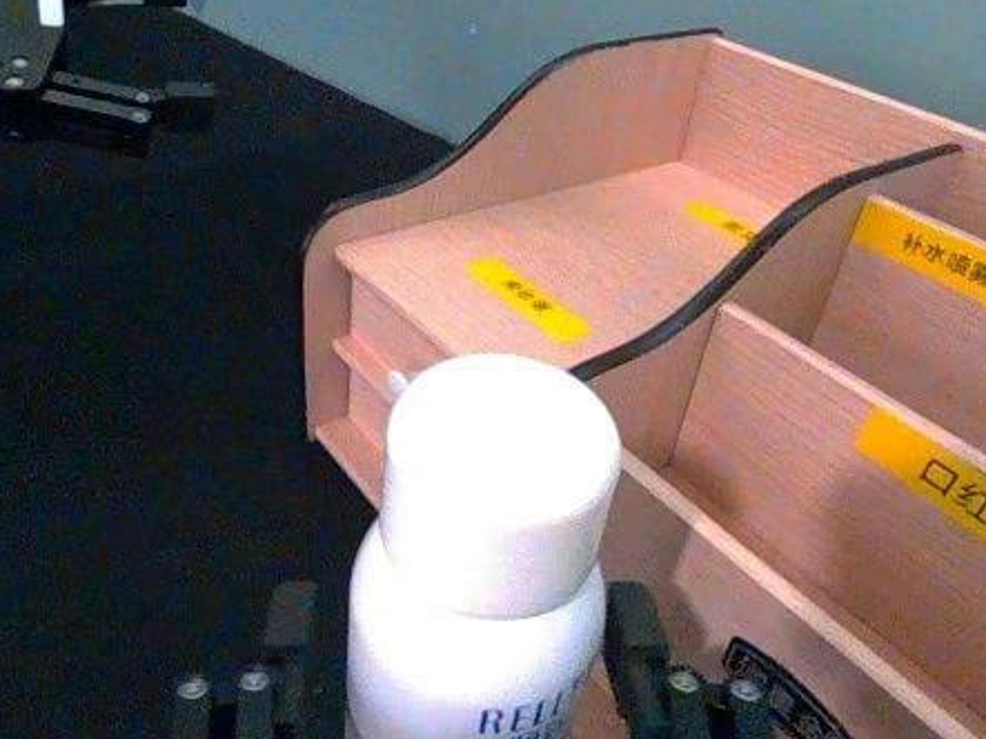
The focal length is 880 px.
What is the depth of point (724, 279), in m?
0.240
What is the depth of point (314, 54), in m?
0.686
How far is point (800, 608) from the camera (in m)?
0.174
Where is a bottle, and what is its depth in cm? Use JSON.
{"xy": [479, 590], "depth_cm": 12.3}
